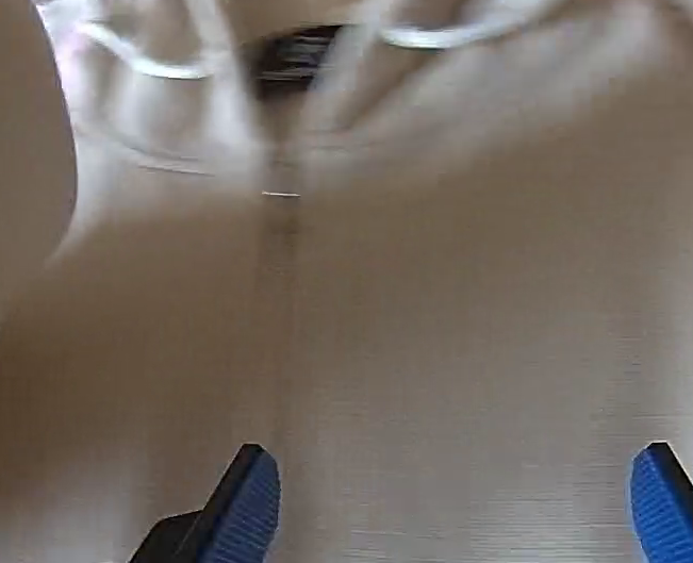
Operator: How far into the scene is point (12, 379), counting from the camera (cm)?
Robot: 24cm.
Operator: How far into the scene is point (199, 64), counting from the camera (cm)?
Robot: 28cm.
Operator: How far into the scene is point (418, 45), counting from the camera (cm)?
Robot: 25cm.
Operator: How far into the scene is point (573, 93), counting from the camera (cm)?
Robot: 22cm.
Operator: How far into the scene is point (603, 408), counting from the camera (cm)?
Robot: 17cm.
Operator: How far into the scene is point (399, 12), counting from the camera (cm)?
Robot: 25cm.
